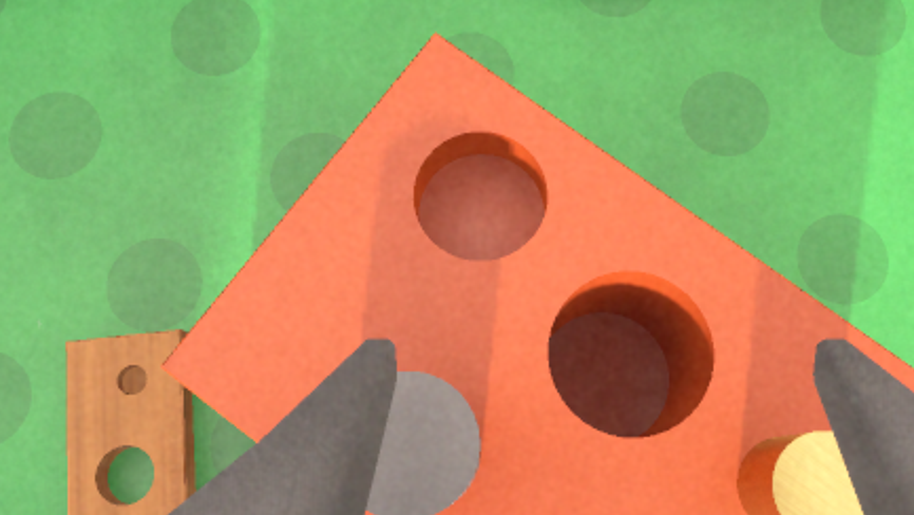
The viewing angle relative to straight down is 12 deg.
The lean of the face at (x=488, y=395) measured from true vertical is 90 deg.
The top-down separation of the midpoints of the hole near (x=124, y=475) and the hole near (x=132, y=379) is 3 cm.
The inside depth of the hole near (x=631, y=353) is 6 cm.
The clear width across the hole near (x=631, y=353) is 4 cm.
